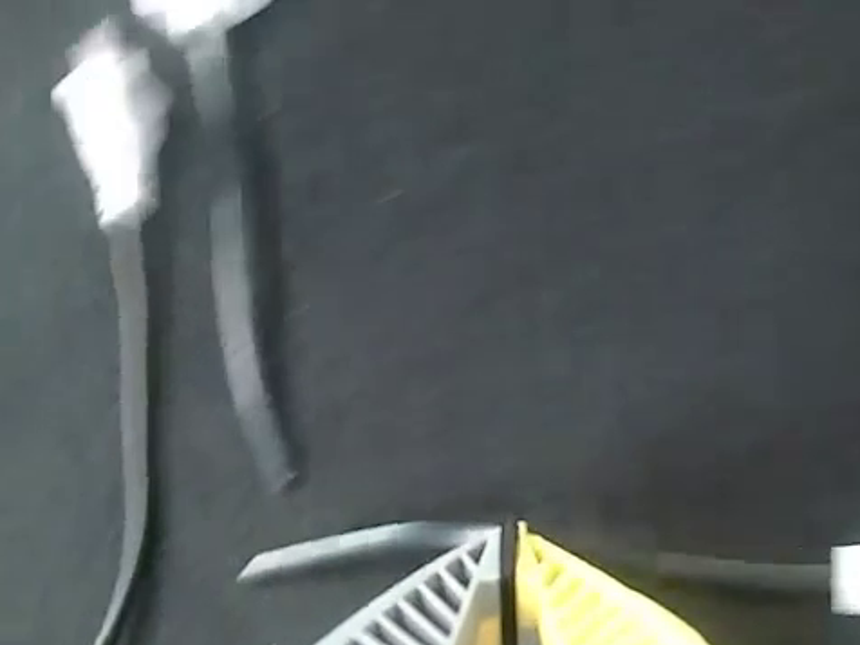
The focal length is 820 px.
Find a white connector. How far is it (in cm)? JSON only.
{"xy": [111, 100], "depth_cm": 23.9}
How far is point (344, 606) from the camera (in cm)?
18.3
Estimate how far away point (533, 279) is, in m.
0.192
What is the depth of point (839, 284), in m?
0.171
